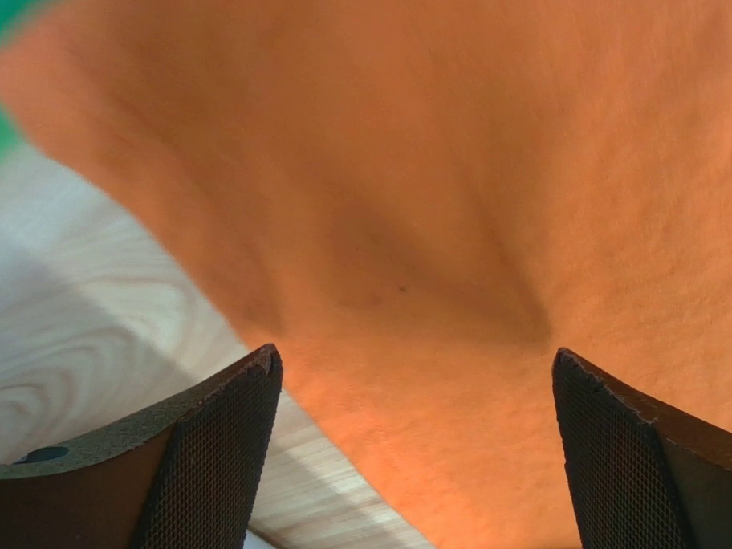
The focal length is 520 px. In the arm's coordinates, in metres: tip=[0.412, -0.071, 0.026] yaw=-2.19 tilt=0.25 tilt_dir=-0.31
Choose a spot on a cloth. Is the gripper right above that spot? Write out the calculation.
Cloth: at (458, 185)
Spot straight below the gripper: (418, 329)
Gap right in the picture ~ 0.010 m
Gap up in the picture ~ 0.050 m
Picture right, in the arm's axes = (cos(yaw), sin(yaw)) = (cos(-2.19), sin(-2.19)) = (-0.580, -0.814)
Picture up, in the arm's axes = (-sin(yaw), cos(yaw)) = (0.814, -0.580)
Move = gap right * picture right + gap up * picture up = 0.010 * (-0.580, -0.814) + 0.050 * (0.814, -0.580) = (0.035, -0.037) m
Goal = tip + move = (0.412, -0.071) + (0.035, -0.037) = (0.447, -0.108) m
Distance to move = sqrt(0.035**2 + (-0.037)**2) = 0.051 m
Lined up (within 0.02 m)? 0.051 >= 0.02, so no
